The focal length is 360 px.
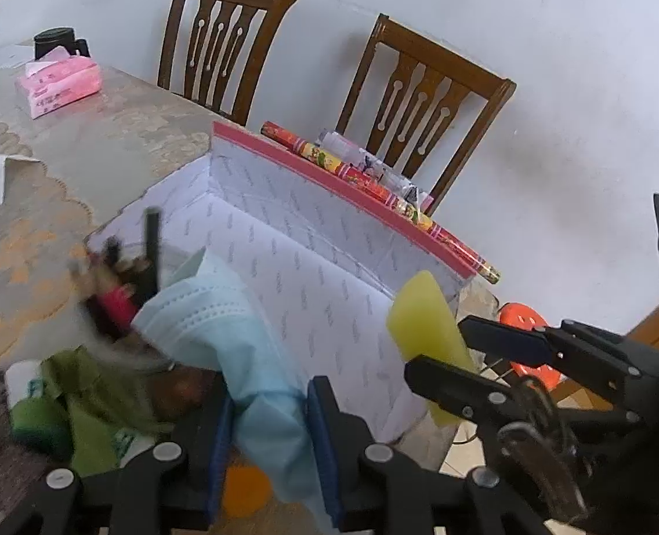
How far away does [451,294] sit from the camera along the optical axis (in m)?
0.303

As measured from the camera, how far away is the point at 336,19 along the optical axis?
93.8 cm

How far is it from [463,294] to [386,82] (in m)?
0.747

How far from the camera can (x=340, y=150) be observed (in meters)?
0.964

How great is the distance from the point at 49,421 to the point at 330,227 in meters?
0.278

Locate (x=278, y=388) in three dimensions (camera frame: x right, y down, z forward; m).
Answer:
(-0.015, 0.036, 0.102)

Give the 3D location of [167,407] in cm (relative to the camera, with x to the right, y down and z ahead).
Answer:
(-8.3, 7.4, 16.3)

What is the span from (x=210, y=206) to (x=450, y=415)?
0.302m

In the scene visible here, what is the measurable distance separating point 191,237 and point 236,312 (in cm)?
23.7

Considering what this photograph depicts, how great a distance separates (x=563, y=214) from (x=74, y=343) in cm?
118.2

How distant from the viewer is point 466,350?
0.166 metres

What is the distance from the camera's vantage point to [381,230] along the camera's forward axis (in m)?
0.303

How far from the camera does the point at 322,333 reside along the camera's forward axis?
0.973 feet

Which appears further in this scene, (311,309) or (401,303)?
(311,309)

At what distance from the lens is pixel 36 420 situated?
0.456 ft

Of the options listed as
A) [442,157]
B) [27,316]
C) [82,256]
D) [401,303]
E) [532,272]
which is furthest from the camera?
[532,272]

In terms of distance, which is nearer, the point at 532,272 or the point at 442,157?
the point at 442,157

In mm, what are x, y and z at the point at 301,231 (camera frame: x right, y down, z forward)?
(-27, -36, 351)

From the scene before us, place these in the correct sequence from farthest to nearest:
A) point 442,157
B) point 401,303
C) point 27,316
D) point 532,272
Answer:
point 532,272
point 442,157
point 27,316
point 401,303

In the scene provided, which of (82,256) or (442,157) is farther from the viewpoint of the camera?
(442,157)

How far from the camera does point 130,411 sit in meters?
0.175

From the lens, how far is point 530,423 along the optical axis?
99 mm

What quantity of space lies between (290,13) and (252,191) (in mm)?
1016
